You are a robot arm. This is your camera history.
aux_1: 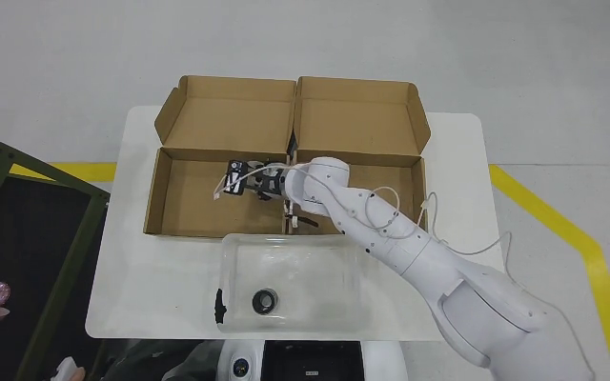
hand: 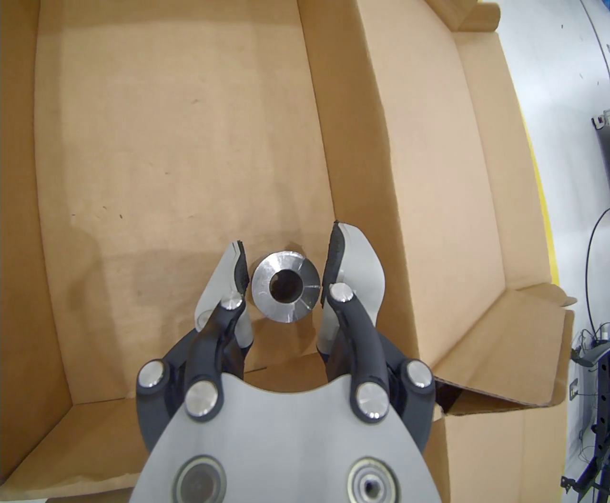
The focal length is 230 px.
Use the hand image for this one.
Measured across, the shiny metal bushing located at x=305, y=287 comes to 0.036 metres.
